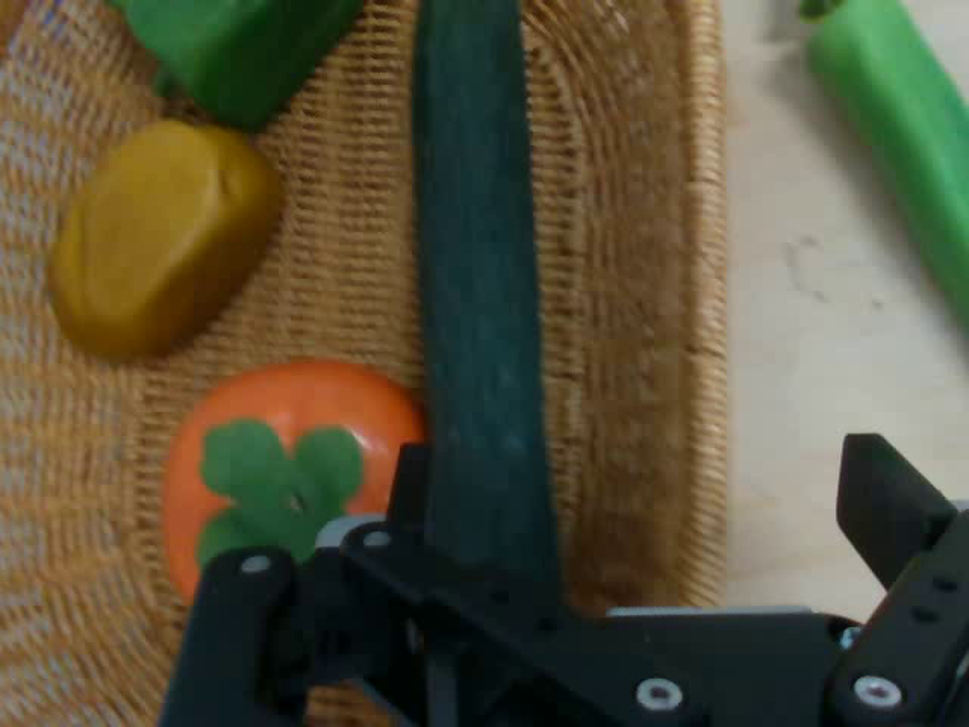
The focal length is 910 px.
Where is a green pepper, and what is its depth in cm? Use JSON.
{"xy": [239, 56], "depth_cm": 29.6}
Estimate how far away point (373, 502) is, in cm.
26.2
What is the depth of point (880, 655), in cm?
9.9
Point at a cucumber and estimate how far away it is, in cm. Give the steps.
Pixel: (470, 129)
Endpoints: (422, 300), (538, 292)
Apparent span = sqrt((538 - 422)^2 + (300 - 292)^2) = 116 px
True span: about 3.6 cm
Depth = focal length * true span / apparent span = 910 * 3.6 / 116 = 28.2 cm
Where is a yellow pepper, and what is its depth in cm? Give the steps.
Pixel: (170, 226)
Endpoints: (77, 345), (239, 135)
Apparent span = sqrt((239 - 77)^2 + (345 - 135)^2) = 265 px
True span: about 8.6 cm
Depth = focal length * true span / apparent span = 910 * 8.6 / 265 = 29.5 cm
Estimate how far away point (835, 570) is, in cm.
27.2
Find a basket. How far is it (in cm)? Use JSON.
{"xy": [624, 71], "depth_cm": 30.3}
